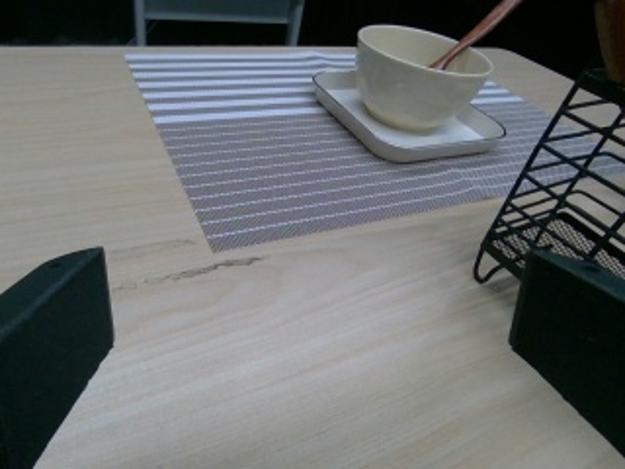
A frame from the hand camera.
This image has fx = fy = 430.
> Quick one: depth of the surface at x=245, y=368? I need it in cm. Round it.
19 cm.
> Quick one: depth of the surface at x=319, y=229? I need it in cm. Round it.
28 cm.
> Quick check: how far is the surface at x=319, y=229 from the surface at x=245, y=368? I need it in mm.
111 mm.
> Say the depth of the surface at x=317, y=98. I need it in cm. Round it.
41 cm.
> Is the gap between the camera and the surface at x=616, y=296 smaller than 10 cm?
Yep.
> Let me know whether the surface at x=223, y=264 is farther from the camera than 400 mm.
Nope.
